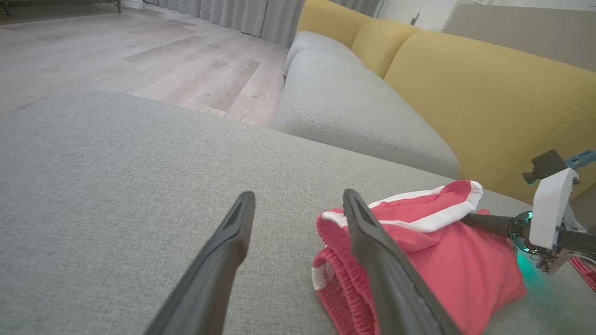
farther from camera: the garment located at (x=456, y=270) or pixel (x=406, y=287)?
the garment located at (x=456, y=270)
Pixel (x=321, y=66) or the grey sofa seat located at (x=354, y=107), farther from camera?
pixel (x=321, y=66)
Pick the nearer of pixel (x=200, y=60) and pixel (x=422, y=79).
pixel (x=422, y=79)
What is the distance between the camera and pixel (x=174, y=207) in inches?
8.3 inches
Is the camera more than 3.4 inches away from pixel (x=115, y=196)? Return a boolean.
true
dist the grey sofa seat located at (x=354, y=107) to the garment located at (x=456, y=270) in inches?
21.9 inches
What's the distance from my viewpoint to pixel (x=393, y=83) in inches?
54.6 inches
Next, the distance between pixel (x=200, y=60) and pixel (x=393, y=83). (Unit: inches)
56.1 inches
